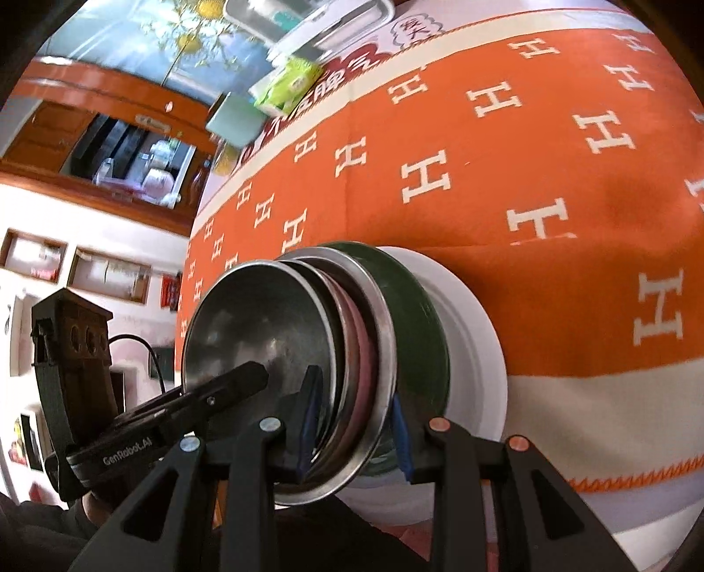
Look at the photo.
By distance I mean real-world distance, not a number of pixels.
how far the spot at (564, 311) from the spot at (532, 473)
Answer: It's about 11.6 cm.
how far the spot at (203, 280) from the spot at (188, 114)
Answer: It's about 61.9 cm.
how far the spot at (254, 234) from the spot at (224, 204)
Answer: It's about 22.5 cm.
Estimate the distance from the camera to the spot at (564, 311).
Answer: That's 12.6 cm.
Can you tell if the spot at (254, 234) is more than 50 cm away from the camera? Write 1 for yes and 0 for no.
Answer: 0
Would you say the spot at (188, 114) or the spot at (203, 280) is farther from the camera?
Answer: Probably the spot at (188, 114).
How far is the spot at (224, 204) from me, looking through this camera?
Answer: It's 52.2 cm away.
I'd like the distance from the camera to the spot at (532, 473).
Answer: Its depth is about 5.2 cm.
